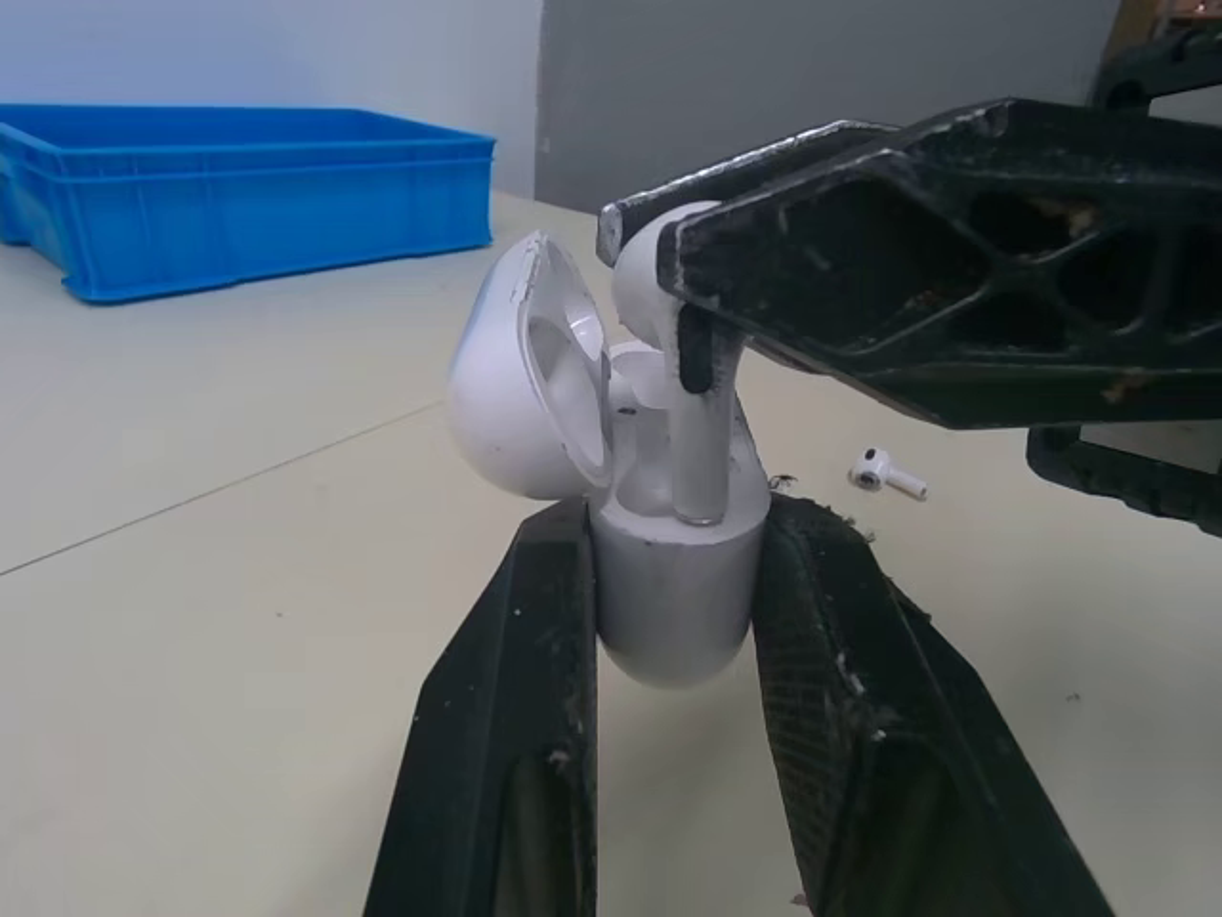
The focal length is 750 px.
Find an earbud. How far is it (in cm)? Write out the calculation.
Location: (871, 472)
Endpoints: (859, 462), (925, 496)
Span in the image = sqrt((925 - 859)**2 + (496 - 462)**2) = 74 px
True span ~ 2.9 cm
Distance from the camera = focal length * true span / span in the image = 750 * 2.9 / 74 = 29.4 cm
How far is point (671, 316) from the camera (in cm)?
6.7
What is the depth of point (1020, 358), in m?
0.062
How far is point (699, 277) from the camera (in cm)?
6.0
